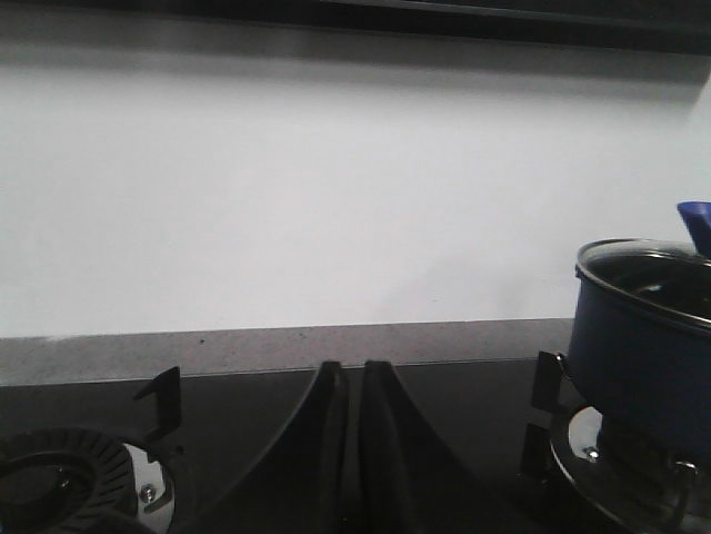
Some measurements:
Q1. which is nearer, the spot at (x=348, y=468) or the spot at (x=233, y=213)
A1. the spot at (x=348, y=468)

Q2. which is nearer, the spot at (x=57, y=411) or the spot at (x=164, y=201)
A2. the spot at (x=57, y=411)

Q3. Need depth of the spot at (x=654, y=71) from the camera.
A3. roughly 59.7 centimeters

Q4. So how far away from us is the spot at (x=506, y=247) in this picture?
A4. roughly 62.1 centimeters

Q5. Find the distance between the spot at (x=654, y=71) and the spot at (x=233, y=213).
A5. roughly 47.3 centimeters

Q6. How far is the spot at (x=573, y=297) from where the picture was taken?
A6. roughly 65.8 centimeters

